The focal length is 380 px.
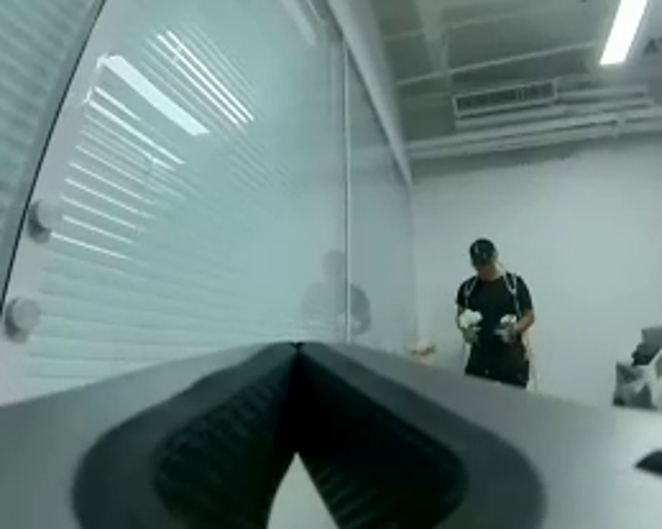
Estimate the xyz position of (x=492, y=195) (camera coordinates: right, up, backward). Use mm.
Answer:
(1178, 462, -2709)

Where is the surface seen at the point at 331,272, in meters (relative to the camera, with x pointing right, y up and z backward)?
(0.000, -0.023, -1.115)

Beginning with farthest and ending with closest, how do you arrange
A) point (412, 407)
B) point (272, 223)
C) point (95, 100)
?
point (272, 223)
point (95, 100)
point (412, 407)

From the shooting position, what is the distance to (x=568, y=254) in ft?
8.336

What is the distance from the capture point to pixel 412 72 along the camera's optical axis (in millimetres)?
2456

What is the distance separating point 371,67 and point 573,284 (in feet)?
6.589

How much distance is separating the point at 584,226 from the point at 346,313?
221.1cm

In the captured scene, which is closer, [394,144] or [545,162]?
[394,144]

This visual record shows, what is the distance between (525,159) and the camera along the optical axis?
268.0 cm

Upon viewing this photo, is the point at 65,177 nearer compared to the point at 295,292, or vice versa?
the point at 65,177

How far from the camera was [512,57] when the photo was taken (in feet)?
7.605

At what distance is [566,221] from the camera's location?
2.566 meters

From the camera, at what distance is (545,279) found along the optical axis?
2560 mm

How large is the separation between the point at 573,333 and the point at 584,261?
487 mm

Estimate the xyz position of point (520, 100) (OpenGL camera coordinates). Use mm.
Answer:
(1397, 1109, -2488)

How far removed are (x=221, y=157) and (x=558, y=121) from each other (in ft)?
8.779

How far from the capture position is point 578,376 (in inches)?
96.10

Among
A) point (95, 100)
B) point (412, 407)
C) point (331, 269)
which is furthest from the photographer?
point (331, 269)

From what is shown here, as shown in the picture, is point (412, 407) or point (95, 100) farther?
point (95, 100)

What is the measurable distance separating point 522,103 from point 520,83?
0.161 meters

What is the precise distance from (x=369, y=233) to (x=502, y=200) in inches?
64.26

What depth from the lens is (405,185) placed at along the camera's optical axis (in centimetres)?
247.4

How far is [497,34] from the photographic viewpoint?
2110 millimetres
